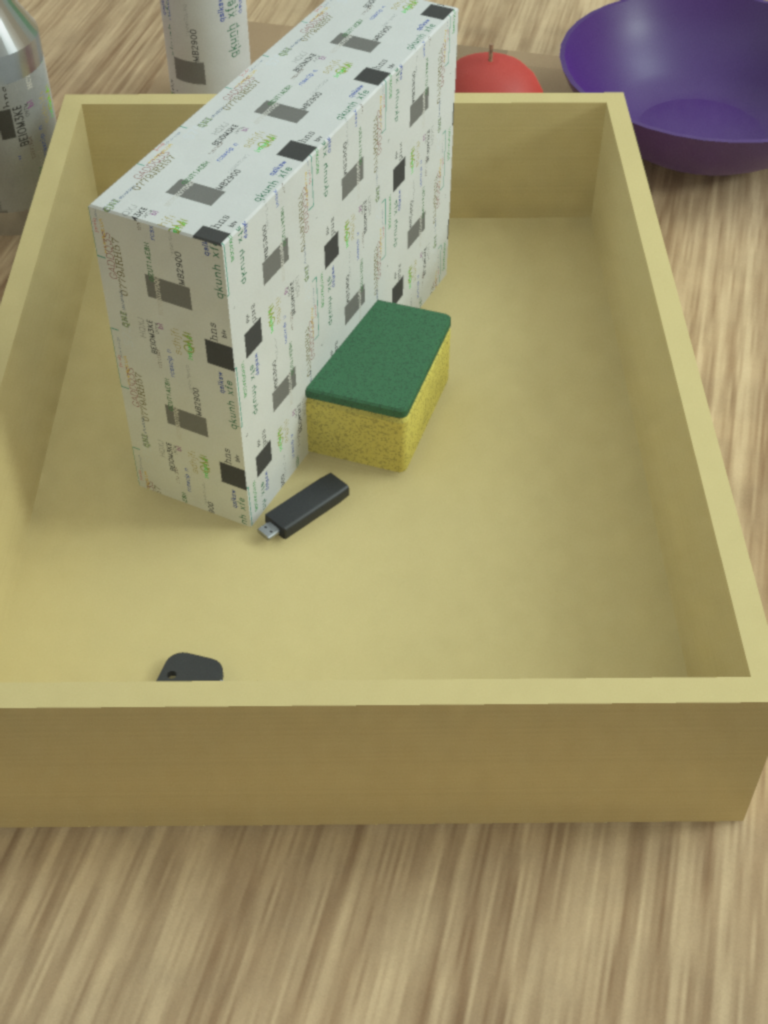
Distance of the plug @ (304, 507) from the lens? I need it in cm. approximately 58.9 cm
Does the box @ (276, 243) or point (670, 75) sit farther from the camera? point (670, 75)
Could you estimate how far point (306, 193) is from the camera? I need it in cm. approximately 53.2 cm
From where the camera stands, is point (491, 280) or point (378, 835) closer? point (378, 835)
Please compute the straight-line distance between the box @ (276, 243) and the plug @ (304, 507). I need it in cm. approximately 12.4 cm
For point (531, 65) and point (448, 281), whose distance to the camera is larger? point (531, 65)
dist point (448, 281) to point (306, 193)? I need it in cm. approximately 19.7 cm
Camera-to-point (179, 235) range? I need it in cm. approximately 48.9 cm
